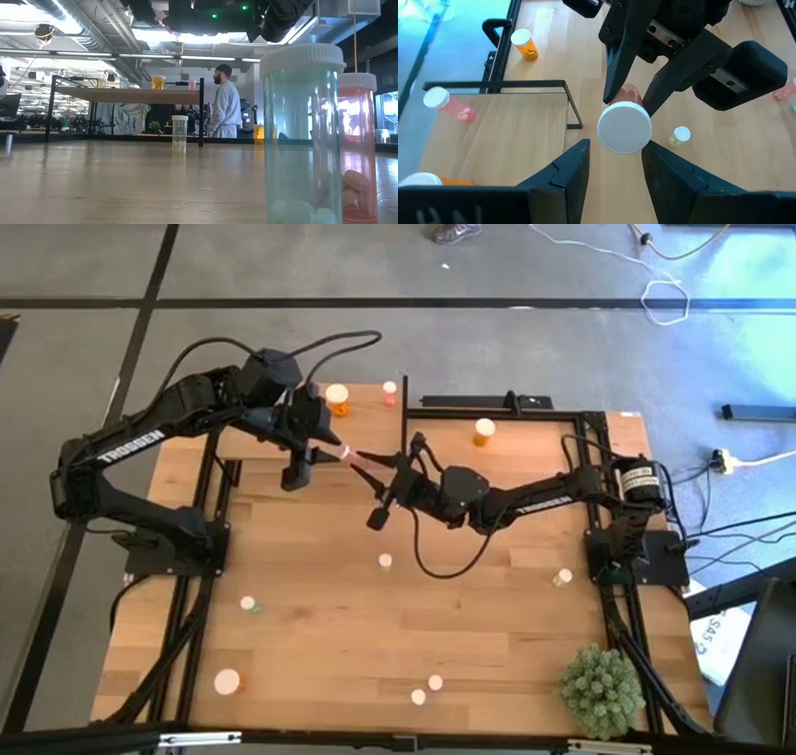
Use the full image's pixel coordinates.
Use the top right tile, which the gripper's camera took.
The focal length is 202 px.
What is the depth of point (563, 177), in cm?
6.4
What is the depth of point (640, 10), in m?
0.14
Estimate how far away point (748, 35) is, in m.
0.52
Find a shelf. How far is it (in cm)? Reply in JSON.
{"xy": [504, 134], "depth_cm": 28.5}
